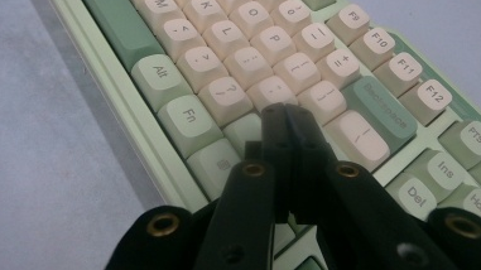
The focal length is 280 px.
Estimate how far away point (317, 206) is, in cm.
8.0
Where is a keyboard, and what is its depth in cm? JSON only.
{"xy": [207, 43], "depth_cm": 12.9}
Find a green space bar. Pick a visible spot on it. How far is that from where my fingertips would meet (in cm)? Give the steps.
Where the fingertips would meet: pixel (283, 140), depth ≈ 11.2 cm
Green space bar: pixel (135, 44), depth ≈ 11.6 cm
Forward = object depth - fingertip depth = 11.6 - 11.2 = 0.4 cm
Right of the fingertips ≈ -6.2 cm
Down from the fingertips ≈ -4.0 cm
Straight-line distance = √(forward² + right² + down²) = √(0.4² + (-6.2)² + (-4.0)²) = 7.4 cm
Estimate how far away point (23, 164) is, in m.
0.11
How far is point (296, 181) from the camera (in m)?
0.08
